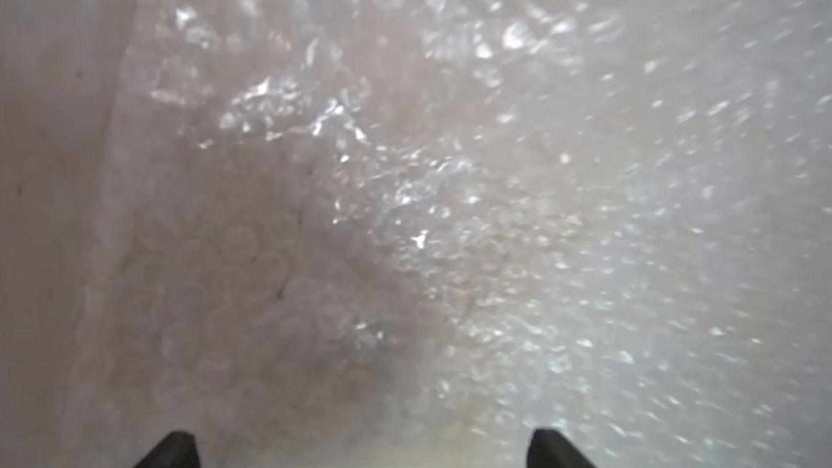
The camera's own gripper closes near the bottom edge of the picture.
How far must the end effector move forward until its tips are level with the bubble wrap sheet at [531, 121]? -> 0.07 meters
According to the camera on the gripper, do we move up or down to point at the bubble wrap sheet? -> up
side-to-side offset of the bubble wrap sheet from fingertips -> 0.06 meters to the right
